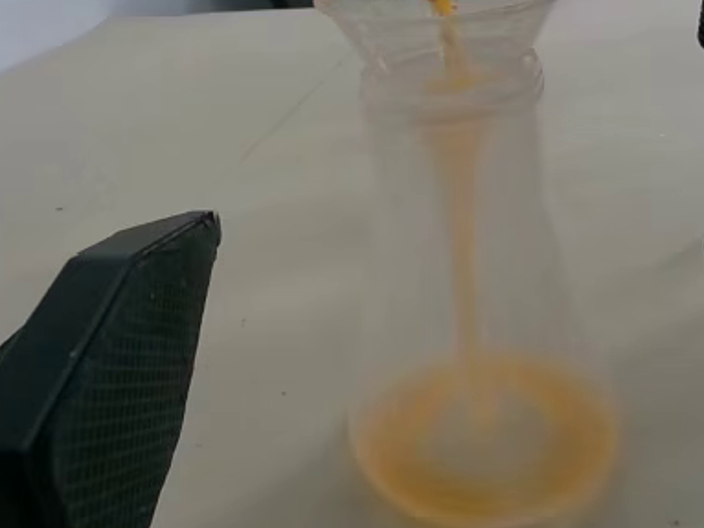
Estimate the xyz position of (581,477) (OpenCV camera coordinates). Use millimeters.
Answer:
(70, 65, 223)

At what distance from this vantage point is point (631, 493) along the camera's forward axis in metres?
0.214

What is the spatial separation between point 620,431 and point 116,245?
194mm

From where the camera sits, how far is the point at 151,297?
79 millimetres

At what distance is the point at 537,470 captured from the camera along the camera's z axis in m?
0.229

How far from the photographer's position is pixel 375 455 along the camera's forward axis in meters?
0.247

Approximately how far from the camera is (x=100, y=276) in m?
0.074

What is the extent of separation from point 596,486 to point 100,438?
7.29 inches

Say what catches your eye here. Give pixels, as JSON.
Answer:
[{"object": "funnel", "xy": [445, 0]}, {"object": "frosted bottle", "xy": [464, 284]}, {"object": "orange liquid", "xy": [453, 175]}]

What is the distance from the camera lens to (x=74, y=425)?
2.55 inches

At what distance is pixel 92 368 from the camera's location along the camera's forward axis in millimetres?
67

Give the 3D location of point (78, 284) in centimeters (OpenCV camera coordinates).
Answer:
(-2.7, 0.2, 7.4)

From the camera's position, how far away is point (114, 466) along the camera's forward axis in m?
0.071
